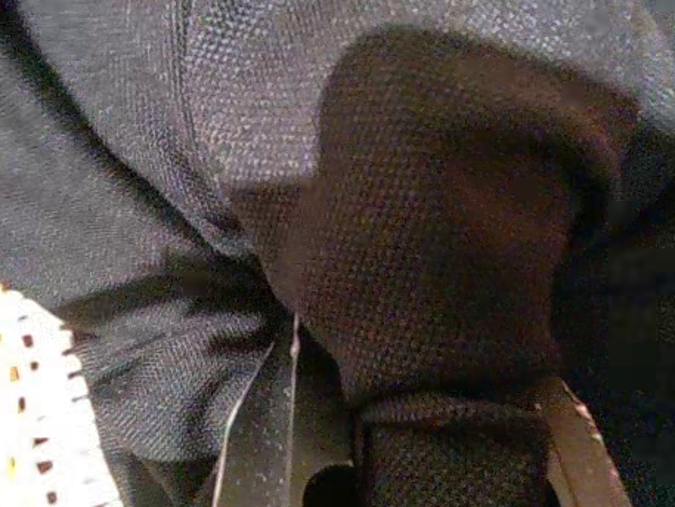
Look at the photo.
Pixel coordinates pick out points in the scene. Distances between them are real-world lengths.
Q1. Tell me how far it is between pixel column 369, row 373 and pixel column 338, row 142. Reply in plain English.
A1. As the crow flies, pixel column 369, row 373 to pixel column 338, row 142 is 1 in.

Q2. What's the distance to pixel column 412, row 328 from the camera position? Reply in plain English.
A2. The depth of pixel column 412, row 328 is 3 in.

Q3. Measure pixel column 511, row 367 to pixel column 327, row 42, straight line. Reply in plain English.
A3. Straight-line distance, pixel column 511, row 367 to pixel column 327, row 42: 2 in.

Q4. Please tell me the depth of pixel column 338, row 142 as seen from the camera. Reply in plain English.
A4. Relative to the camera, pixel column 338, row 142 sits at a depth of 3 in.

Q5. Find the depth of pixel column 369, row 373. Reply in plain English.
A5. The camera sees pixel column 369, row 373 at a depth of 3 in.

